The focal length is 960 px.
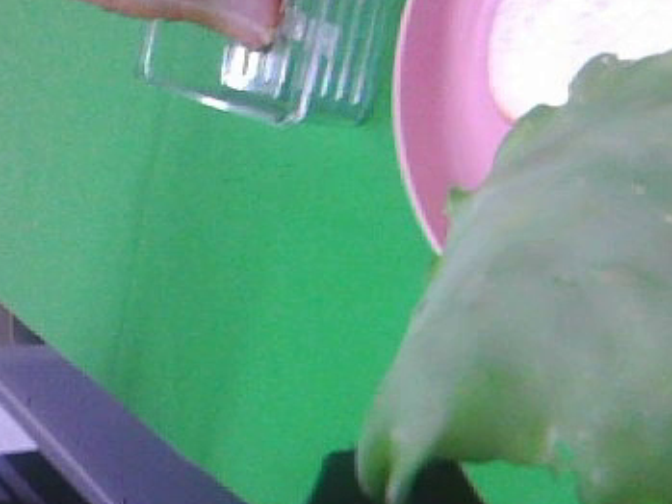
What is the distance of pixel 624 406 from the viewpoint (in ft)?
0.345

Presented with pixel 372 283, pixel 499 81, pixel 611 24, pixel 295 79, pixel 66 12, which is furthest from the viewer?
pixel 66 12

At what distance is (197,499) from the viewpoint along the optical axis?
4.079 feet

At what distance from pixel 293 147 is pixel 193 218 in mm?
93

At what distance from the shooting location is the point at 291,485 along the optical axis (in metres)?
0.484

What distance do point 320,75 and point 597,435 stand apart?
385 millimetres

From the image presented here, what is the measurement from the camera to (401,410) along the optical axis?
113mm

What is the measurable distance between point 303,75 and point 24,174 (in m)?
0.312

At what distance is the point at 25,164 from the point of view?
70.9 centimetres

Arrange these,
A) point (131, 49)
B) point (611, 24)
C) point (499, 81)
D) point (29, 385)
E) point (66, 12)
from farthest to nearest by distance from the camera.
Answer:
1. point (29, 385)
2. point (66, 12)
3. point (131, 49)
4. point (499, 81)
5. point (611, 24)

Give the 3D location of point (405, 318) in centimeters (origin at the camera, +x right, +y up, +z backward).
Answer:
(3.1, -3.0, -43.1)

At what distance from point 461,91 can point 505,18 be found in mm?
37

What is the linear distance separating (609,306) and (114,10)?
428mm

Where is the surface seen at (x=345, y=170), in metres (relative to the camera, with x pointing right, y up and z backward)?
(0.005, 0.039, -0.464)

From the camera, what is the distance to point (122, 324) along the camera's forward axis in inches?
23.83

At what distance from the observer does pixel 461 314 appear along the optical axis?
11.8cm

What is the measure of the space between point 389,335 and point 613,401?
33.2 centimetres

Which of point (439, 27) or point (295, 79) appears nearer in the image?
point (439, 27)

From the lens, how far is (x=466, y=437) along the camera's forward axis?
10.7 cm

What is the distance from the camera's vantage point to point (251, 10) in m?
0.500

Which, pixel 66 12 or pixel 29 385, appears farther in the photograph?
pixel 29 385

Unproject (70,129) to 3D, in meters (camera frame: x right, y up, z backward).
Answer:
(-0.180, 0.083, -0.663)

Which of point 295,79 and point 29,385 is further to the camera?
point 29,385
